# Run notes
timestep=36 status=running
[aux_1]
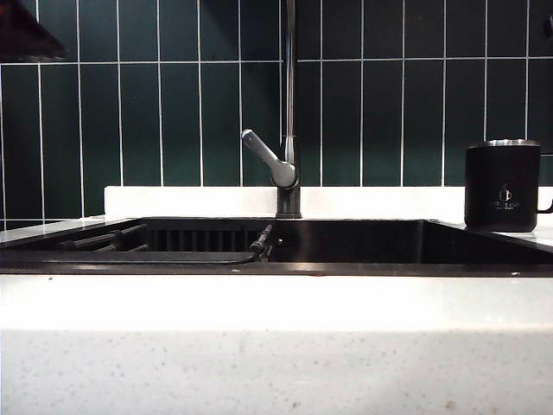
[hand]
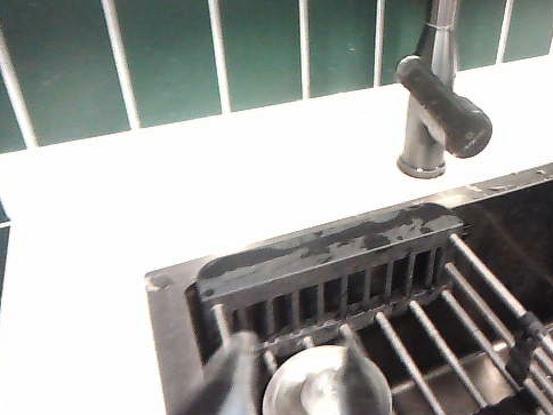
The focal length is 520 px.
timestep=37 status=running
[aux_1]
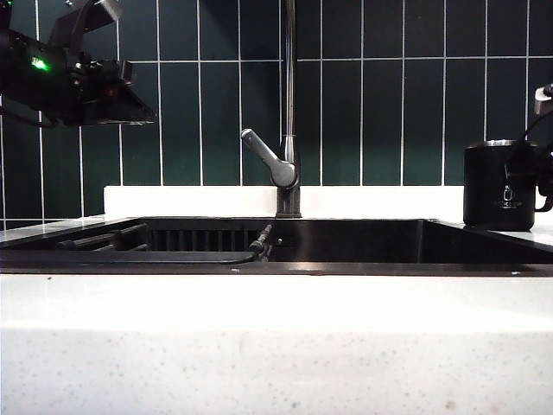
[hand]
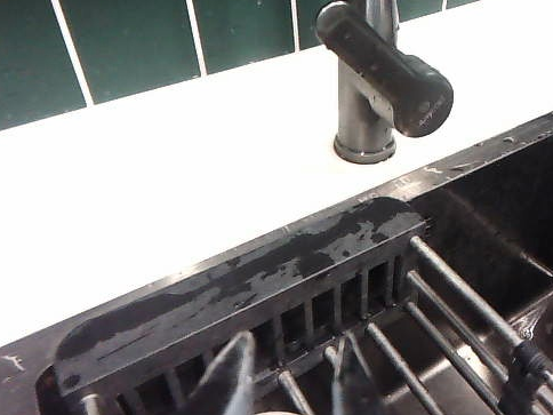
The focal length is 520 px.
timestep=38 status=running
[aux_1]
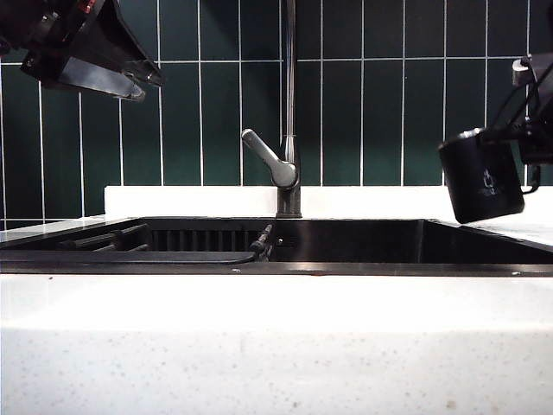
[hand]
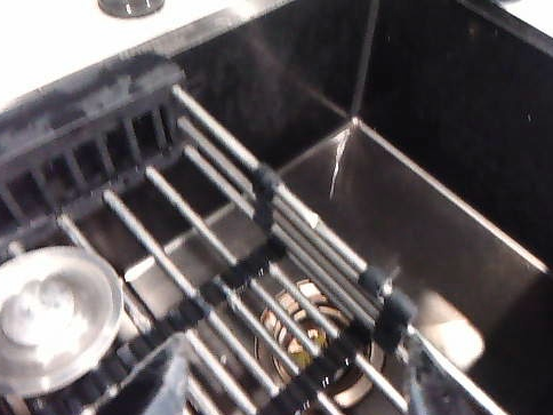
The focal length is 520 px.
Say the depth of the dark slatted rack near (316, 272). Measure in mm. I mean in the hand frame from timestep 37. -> 290 mm
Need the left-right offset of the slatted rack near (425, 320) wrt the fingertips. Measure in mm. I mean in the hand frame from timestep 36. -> right 71 mm
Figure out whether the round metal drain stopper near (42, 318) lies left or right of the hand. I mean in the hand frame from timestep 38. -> left
